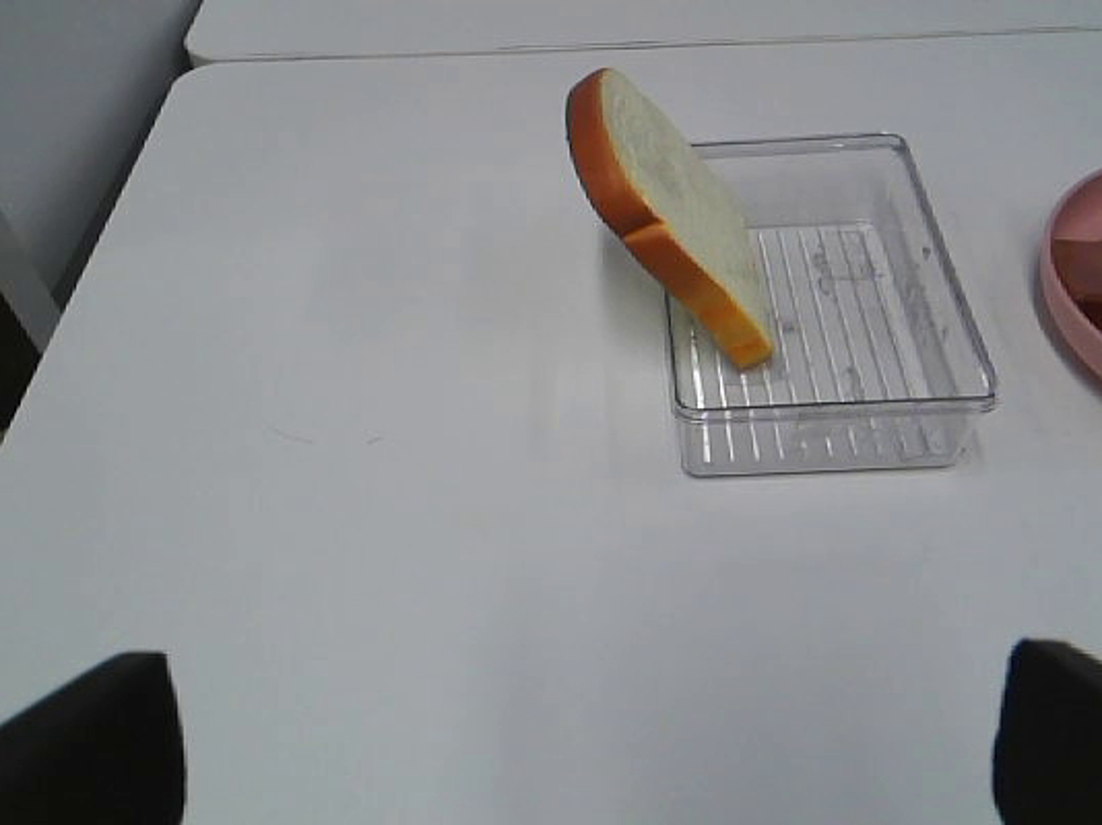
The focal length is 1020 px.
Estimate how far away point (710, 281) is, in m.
0.453
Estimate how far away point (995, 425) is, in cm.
46.9
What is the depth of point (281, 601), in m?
0.420
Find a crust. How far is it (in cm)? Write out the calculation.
Location: (746, 341)
Endpoints: (571, 90), (740, 367)
Apparent span = sqrt((740 - 571)^2 + (367 - 90)^2) = 324 px
Actual span: about 14.7 cm
Distance from the camera = focal length * actual span / apparent span = 1020 * 14.7 / 324 = 46.3 cm
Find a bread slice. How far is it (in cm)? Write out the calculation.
Location: (644, 180)
Endpoints: (570, 92), (769, 326)
Apparent span = sqrt((769 - 570)^2 + (326 - 92)^2) = 307 px
Actual span: about 14.1 cm
Distance from the camera = focal length * actual span / apparent span = 1020 * 14.1 / 307 = 46.8 cm
